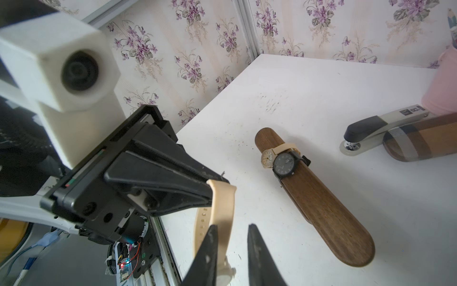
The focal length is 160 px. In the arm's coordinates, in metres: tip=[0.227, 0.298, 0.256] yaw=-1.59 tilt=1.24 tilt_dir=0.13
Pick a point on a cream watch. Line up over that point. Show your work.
Cream watch: at (218, 215)
Going straight down, the gripper lands at: (231, 233)
Offset right in the image ~ -0.006 m
Offset up in the image ~ 0.009 m
Image right, in the arm's axes = (cos(yaw), sin(yaw)) = (cos(-1.59), sin(-1.59)) = (-0.019, -1.000)
Image up, in the arm's axes = (-sin(yaw), cos(yaw)) = (1.000, -0.019)
Move = offset right * image right + offset up * image up = -0.006 * (-0.019, -1.000) + 0.009 * (1.000, -0.019) = (0.009, 0.006) m
New position = tip + move = (0.227, 0.298) + (0.009, 0.006) = (0.236, 0.304) m
Length of the move = sqrt(0.009**2 + 0.006**2) = 0.011 m
Lined up before moving (within 0.02 m)? 0.011 < 0.02, so yes
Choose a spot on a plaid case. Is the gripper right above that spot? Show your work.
Plaid case: at (408, 141)
Going straight down, the gripper lands at: (231, 233)
Offset right in the image ~ 0.242 m
Offset up in the image ~ 0.165 m
Image right, in the arm's axes = (cos(yaw), sin(yaw)) = (cos(-1.59), sin(-1.59)) = (-0.019, -1.000)
Image up, in the arm's axes = (-sin(yaw), cos(yaw)) = (1.000, -0.019)
Move = offset right * image right + offset up * image up = 0.242 * (-0.019, -1.000) + 0.165 * (1.000, -0.019) = (0.160, -0.245) m
New position = tip + move = (0.227, 0.298) + (0.160, -0.245) = (0.387, 0.053) m
Length of the move = sqrt(0.160**2 + (-0.245)**2) = 0.293 m
Lined up (within 0.02 m)? 0.293 >= 0.02, so no
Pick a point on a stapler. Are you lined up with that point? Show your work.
Stapler: at (364, 134)
Going straight down, the gripper lands at: (231, 233)
Offset right in the image ~ 0.183 m
Offset up in the image ~ 0.187 m
Image right, in the arm's axes = (cos(yaw), sin(yaw)) = (cos(-1.59), sin(-1.59)) = (-0.019, -1.000)
Image up, in the arm's axes = (-sin(yaw), cos(yaw)) = (1.000, -0.019)
Move = offset right * image right + offset up * image up = 0.183 * (-0.019, -1.000) + 0.187 * (1.000, -0.019) = (0.184, -0.187) m
New position = tip + move = (0.227, 0.298) + (0.184, -0.187) = (0.411, 0.111) m
Length of the move = sqrt(0.184**2 + (-0.187)**2) = 0.262 m
Lined up (within 0.02 m)? 0.262 >= 0.02, so no
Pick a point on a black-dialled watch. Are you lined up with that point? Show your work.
Black-dialled watch: at (288, 159)
Going straight down, the gripper lands at: (231, 233)
Offset right in the image ~ 0.042 m
Offset up in the image ~ 0.146 m
Image right, in the arm's axes = (cos(yaw), sin(yaw)) = (cos(-1.59), sin(-1.59)) = (-0.019, -1.000)
Image up, in the arm's axes = (-sin(yaw), cos(yaw)) = (1.000, -0.019)
Move = offset right * image right + offset up * image up = 0.042 * (-0.019, -1.000) + 0.146 * (1.000, -0.019) = (0.145, -0.045) m
New position = tip + move = (0.227, 0.298) + (0.145, -0.045) = (0.372, 0.253) m
Length of the move = sqrt(0.145**2 + (-0.045)**2) = 0.152 m
Lined up (within 0.02 m)? 0.152 >= 0.02, so no
